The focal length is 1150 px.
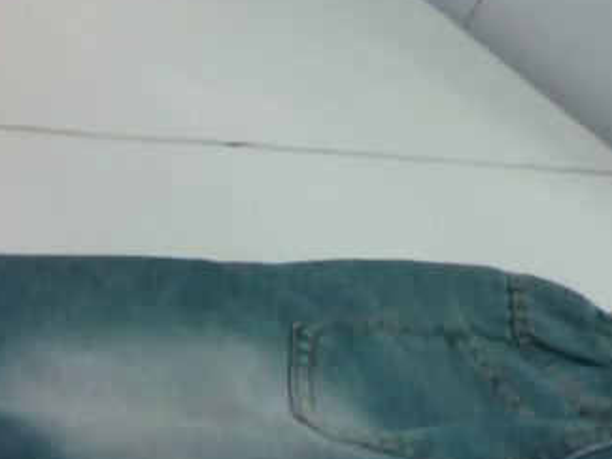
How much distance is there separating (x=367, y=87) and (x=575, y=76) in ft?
1.033

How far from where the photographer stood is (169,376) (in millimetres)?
405

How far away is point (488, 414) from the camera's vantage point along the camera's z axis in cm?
48.6

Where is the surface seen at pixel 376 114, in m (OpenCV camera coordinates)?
(0.047, -0.077, 0.770)

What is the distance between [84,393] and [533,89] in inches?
29.33

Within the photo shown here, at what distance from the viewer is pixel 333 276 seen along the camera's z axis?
506 mm

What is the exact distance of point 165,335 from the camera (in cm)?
42.4

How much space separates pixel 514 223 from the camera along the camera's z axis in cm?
72.0

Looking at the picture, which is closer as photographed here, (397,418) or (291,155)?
(397,418)

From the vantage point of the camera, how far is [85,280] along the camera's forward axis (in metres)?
0.422

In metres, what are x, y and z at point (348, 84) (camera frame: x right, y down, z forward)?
(0.029, -0.101, 0.796)

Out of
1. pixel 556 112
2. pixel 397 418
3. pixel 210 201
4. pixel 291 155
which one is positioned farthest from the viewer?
pixel 556 112

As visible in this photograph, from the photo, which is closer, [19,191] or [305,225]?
[19,191]

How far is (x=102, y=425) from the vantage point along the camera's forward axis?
1.167ft

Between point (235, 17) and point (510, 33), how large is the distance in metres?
0.386

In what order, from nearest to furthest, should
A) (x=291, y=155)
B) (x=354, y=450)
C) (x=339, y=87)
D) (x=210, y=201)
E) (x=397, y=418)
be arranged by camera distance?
(x=354, y=450), (x=397, y=418), (x=210, y=201), (x=291, y=155), (x=339, y=87)

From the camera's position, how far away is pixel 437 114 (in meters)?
0.836

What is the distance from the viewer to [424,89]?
87.2 centimetres

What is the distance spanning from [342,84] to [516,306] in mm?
280

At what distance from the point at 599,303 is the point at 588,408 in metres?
0.158

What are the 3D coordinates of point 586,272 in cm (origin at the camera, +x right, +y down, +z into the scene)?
(17.1, 2.6, 70.6)

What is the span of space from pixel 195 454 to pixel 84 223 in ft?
0.465

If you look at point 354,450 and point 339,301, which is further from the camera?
point 339,301
